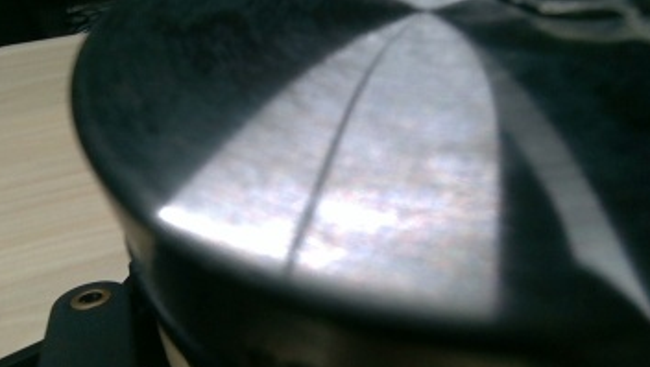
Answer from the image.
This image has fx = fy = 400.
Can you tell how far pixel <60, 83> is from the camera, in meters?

0.359

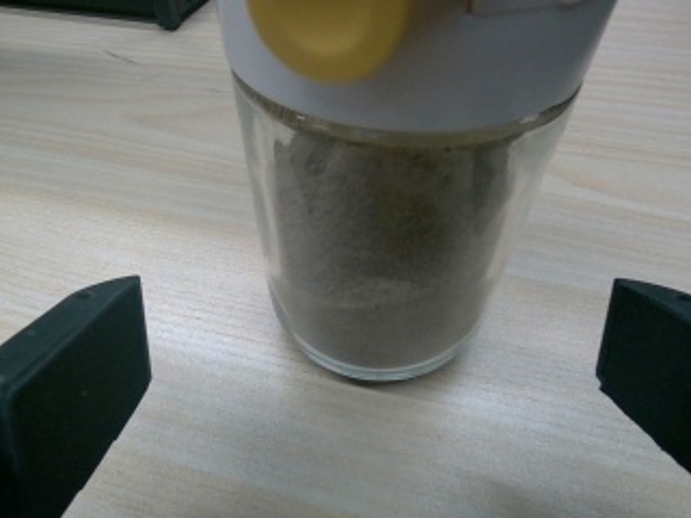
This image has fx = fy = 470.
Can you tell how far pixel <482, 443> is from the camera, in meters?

0.121

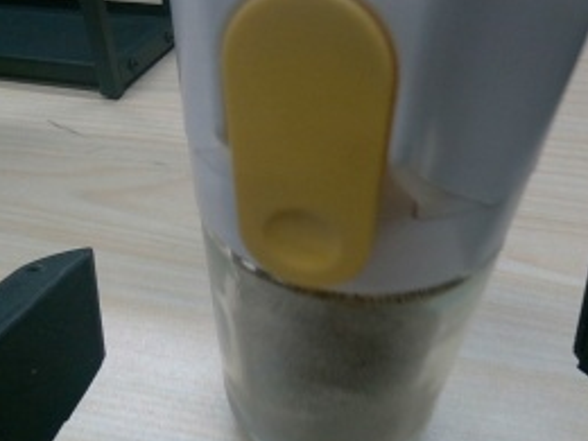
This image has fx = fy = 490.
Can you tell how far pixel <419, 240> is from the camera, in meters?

0.085

